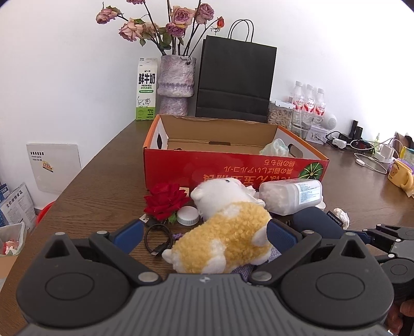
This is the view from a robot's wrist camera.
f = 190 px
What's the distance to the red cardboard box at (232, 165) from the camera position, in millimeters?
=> Approximately 286 mm.
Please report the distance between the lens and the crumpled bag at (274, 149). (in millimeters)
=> Approximately 376 mm.
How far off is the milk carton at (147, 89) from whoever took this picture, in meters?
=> Approximately 0.62 m.
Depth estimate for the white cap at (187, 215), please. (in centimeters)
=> Approximately 24 cm.
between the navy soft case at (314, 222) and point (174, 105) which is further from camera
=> Point (174, 105).
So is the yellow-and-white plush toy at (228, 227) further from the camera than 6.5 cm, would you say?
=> Yes.
